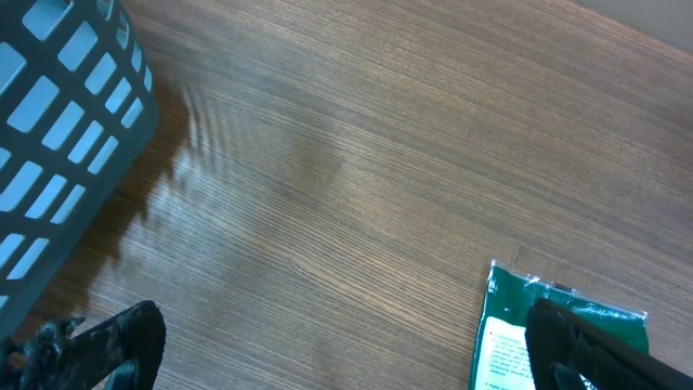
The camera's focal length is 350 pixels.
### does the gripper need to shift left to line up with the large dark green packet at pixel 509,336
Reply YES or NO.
NO

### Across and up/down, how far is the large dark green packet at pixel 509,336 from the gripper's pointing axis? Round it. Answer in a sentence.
In the gripper's own frame, pointing the fingers straight at the large dark green packet at pixel 509,336 calls for a shift of 5 inches right and 6 inches down.

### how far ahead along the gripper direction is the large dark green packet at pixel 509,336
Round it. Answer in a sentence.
The approach depth from the fingertips to the large dark green packet at pixel 509,336 is about 5 inches.

